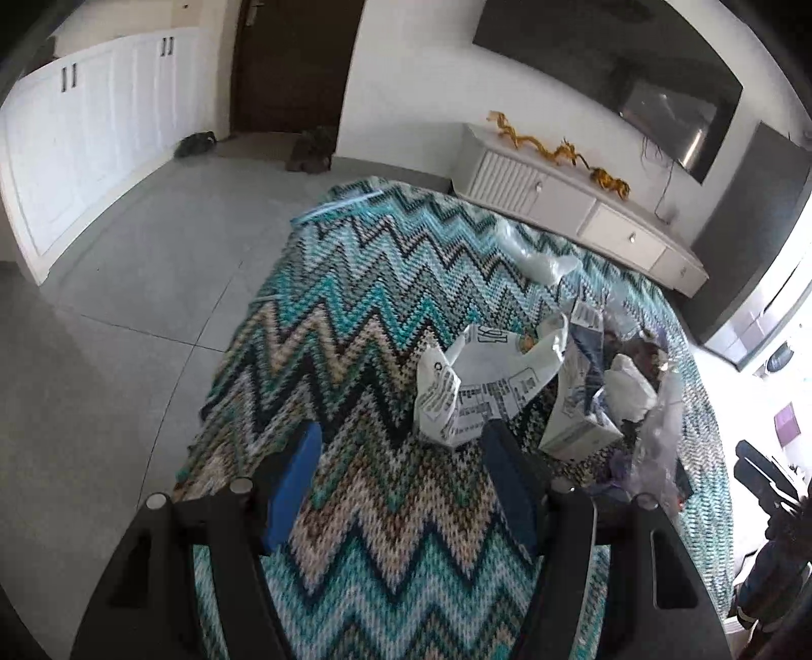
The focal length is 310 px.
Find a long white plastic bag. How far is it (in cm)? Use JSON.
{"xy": [483, 379], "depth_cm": 20.7}
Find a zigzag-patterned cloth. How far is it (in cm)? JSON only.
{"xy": [401, 560], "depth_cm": 14.0}
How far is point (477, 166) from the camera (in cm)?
111.6
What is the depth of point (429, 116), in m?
1.177
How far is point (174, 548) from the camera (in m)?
0.044
